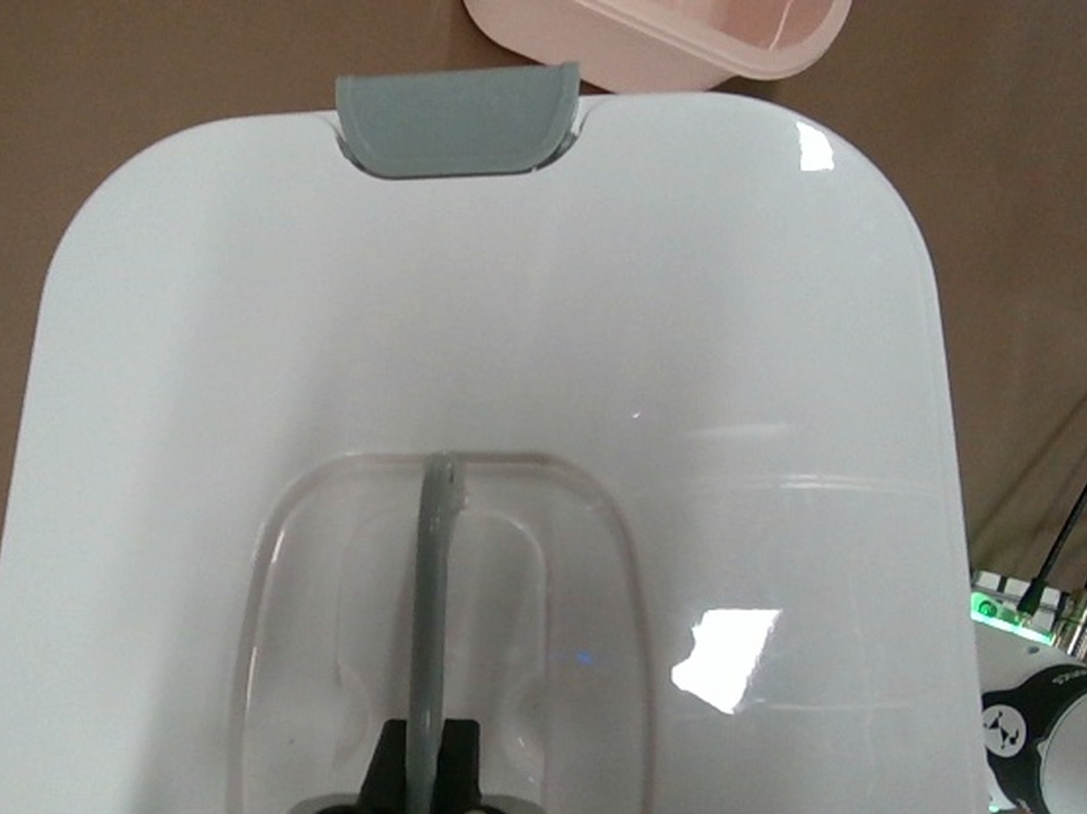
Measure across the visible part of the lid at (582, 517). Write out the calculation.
True size ≈ 21.6 cm
Edges: (9, 513), (963, 520)
Size in pixels = √((963 - 9)² + (520 - 513)²) = 954 px
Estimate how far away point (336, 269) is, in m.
0.197
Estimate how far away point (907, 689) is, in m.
0.164
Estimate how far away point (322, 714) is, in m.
0.190
